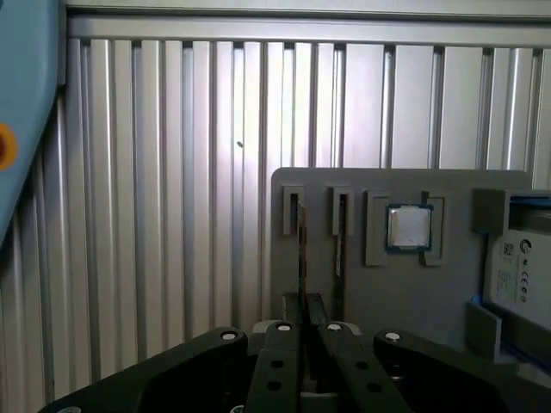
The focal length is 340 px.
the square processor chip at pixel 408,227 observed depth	10.2 in
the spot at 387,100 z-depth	10.6 in
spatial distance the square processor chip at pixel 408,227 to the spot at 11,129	11.6 in
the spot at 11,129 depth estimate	9.3 in
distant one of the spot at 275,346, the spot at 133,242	the spot at 133,242
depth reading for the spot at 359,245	10.6 in
